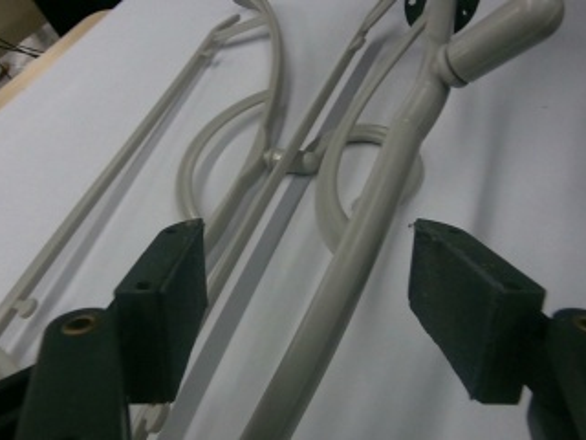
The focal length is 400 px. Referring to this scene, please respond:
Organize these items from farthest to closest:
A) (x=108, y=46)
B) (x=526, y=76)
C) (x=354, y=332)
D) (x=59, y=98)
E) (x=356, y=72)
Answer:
(x=108, y=46) > (x=59, y=98) > (x=356, y=72) > (x=526, y=76) > (x=354, y=332)

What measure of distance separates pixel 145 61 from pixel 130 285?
349 millimetres

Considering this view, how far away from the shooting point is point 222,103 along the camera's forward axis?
0.29 meters

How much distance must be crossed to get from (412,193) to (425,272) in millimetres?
115

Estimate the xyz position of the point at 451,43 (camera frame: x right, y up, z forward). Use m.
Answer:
(0.055, 0.061, 0.140)

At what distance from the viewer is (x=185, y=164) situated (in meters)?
0.24

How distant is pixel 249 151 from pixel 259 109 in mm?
43

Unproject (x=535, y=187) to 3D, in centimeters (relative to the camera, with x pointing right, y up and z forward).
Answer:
(11.4, 1.5, 19.1)

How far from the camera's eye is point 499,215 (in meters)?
0.19

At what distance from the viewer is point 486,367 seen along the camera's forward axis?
0.07 metres

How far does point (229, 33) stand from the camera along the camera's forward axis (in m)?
0.34

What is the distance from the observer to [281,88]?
28.6 centimetres

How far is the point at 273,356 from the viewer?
16.8 cm

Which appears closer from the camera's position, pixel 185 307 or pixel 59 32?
pixel 185 307

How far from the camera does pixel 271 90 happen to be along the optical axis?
275 millimetres

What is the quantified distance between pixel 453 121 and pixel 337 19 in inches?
6.22

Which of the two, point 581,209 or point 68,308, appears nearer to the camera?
point 581,209

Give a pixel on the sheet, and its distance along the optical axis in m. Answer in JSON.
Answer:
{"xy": [26, 138], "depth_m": 0.326}
